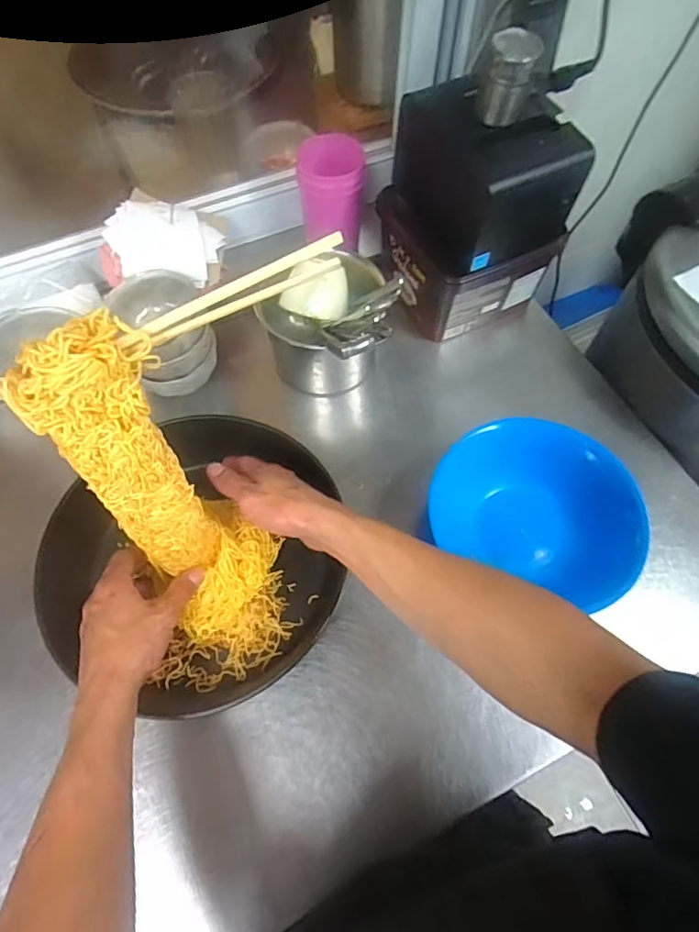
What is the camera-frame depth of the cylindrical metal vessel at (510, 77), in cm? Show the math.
Edge pixels: (520, 27), (496, 128)
Physical size parallel to the image plane ≈ 10.4 cm
Size in pixels = √((520 − 496)² + (128 − 27)²) = 104 px
Focal length ≈ 530 px
Depth = focal length × physical size ÷ size in pixels = 530 × 10.4 ÷ 104 = 53.0 cm
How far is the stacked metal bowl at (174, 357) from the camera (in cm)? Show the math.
Edge pixels: (141, 273), (195, 391)
Physical size parallel to the image plane ≈ 15.5 cm
Size in pixels = √((195 − 141)² + (391 − 273)²) = 130 px
Depth = focal length × physical size ÷ size in pixels = 530 × 15.5 ÷ 130 = 63.2 cm
